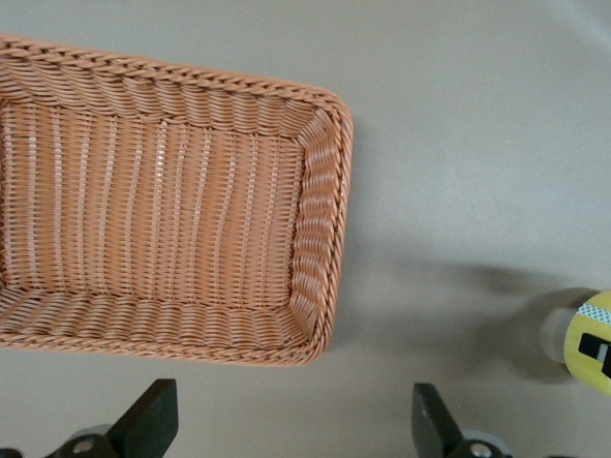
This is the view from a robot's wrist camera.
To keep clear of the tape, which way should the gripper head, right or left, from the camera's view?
left
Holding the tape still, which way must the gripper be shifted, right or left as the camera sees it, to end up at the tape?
right
